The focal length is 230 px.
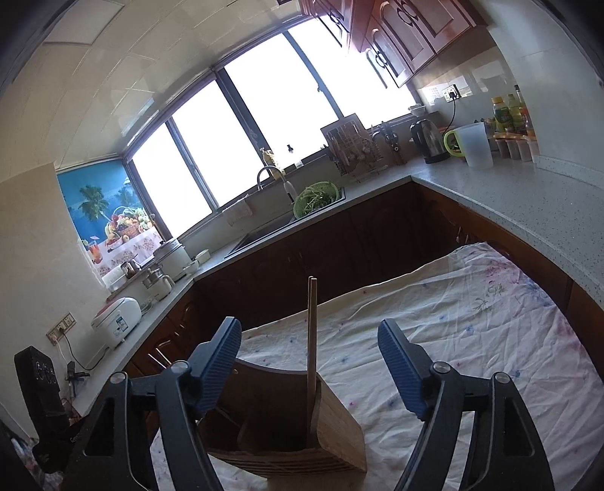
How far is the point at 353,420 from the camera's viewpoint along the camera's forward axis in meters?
0.22

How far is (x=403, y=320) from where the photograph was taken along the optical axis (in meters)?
0.36

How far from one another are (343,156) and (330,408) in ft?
4.62

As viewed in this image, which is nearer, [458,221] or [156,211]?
[458,221]

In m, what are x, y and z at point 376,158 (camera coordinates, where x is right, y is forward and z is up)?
(0.442, 1.330, 0.635)

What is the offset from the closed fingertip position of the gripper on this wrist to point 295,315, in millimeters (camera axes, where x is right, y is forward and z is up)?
(-26, 374, -88)

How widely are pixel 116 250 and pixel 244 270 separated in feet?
4.21

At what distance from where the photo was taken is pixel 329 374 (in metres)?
0.35

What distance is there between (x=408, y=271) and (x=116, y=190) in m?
2.57

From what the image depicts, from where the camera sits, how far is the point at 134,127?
1564mm

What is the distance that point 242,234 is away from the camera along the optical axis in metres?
1.84

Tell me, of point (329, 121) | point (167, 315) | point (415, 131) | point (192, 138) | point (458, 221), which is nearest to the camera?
point (458, 221)

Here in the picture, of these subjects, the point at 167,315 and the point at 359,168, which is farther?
the point at 359,168

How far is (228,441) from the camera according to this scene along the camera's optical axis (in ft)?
0.62

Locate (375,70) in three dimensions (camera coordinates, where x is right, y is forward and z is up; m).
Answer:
(0.478, 1.169, 1.309)

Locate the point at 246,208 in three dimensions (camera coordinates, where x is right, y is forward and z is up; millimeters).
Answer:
(-471, 1737, 392)

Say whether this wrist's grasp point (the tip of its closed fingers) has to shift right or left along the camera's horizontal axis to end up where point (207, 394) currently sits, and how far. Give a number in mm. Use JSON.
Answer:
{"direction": "left", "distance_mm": 38}

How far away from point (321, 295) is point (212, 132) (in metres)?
1.66

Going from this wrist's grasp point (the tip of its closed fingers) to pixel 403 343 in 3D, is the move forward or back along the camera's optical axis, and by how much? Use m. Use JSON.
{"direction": "back", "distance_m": 0.042}

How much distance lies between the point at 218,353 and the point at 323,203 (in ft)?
4.26

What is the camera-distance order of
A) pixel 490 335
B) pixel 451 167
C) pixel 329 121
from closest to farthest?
pixel 490 335 → pixel 451 167 → pixel 329 121

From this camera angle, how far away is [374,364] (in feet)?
1.06

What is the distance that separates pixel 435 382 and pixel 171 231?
8.481ft

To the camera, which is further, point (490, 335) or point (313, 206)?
point (313, 206)

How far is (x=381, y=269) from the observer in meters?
1.24

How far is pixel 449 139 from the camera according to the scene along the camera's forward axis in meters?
0.67

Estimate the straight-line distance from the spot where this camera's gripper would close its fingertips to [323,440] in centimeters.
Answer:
10.4
